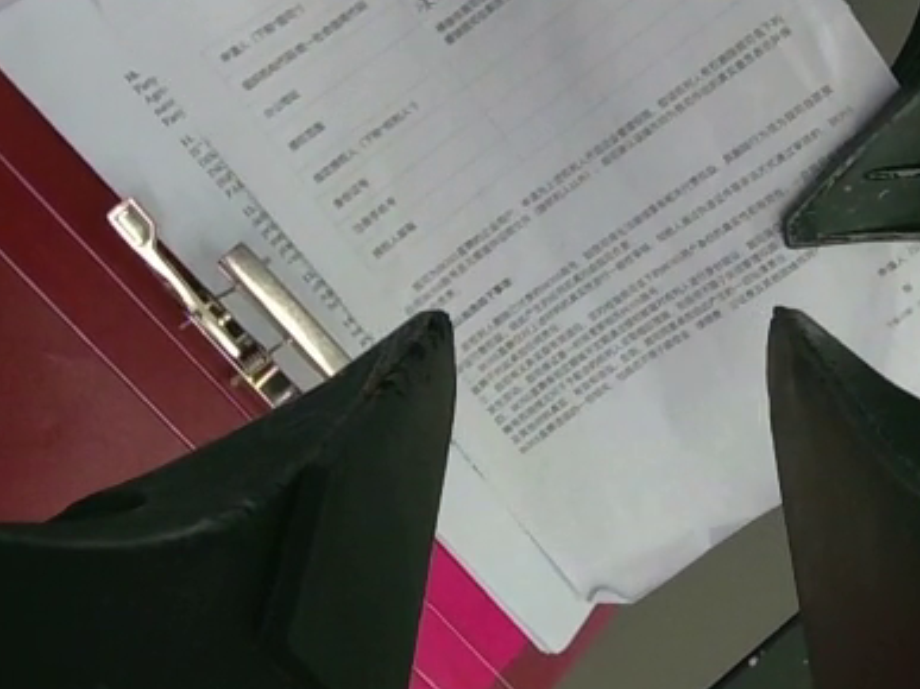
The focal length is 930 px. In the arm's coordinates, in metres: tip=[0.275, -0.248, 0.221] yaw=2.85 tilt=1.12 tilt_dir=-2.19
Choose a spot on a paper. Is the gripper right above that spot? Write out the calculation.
Paper: pixel (524, 62)
Where the gripper would land: (293, 342)
Gap right in the image ≈ 0.071 m
Gap up in the image ≈ 0.102 m
Image right, in the arm's axes = (cos(yaw), sin(yaw)) = (cos(2.85), sin(2.85)) = (-0.958, 0.287)
Image up, in the arm's axes = (-sin(yaw), cos(yaw)) = (-0.287, -0.958)
Move = gap right × image right + gap up × image up = 0.071 × (-0.958, 0.287) + 0.102 × (-0.287, -0.958) = (-0.097, -0.077) m
Goal = tip + move = (0.275, -0.248) + (-0.097, -0.077) = (0.178, -0.325) m
Distance to move = √((-0.097)² + (-0.077)²) = 0.124 m
Lined up (within 0.02 m)? 0.124 ≥ 0.02, so no
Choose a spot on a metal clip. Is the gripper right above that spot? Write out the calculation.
Metal clip: pixel (248, 272)
Where the gripper would land: (293, 342)
Gap right in the image ≈ -0.016 m
Gap up in the image ≈ 0.023 m
Image right, in the arm's axes = (cos(yaw), sin(yaw)) = (cos(2.85), sin(2.85)) = (-0.958, 0.287)
Image up, in the arm's axes = (-sin(yaw), cos(yaw)) = (-0.287, -0.958)
Move = gap right × image right + gap up × image up = -0.016 × (-0.958, 0.287) + 0.023 × (-0.287, -0.958) = (0.009, -0.027) m
Goal = tip + move = (0.275, -0.248) + (0.009, -0.027) = (0.284, -0.275) m
Distance to move = √(0.009² + (-0.027)²) = 0.028 m
Lined up (within 0.02 m)? 0.028 ≥ 0.02, so no
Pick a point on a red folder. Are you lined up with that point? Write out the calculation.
Red folder: pixel (22, 367)
Where the gripper would land: (293, 342)
Gap right in the image ≈ -0.078 m
Gap up in the image ≈ -0.008 m
Image right, in the arm's axes = (cos(yaw), sin(yaw)) = (cos(2.85), sin(2.85)) = (-0.958, 0.287)
Image up, in the arm's axes = (-sin(yaw), cos(yaw)) = (-0.287, -0.958)
Move = gap right × image right + gap up × image up = -0.078 × (-0.958, 0.287) + (-0.008) × (-0.287, -0.958) = (0.077, -0.015) m
Goal = tip + move = (0.275, -0.248) + (0.077, -0.015) = (0.352, -0.263) m
Distance to move = √(0.077² + (-0.015)²) = 0.078 m
Lined up (within 0.02 m)? 0.078 ≥ 0.02, so no
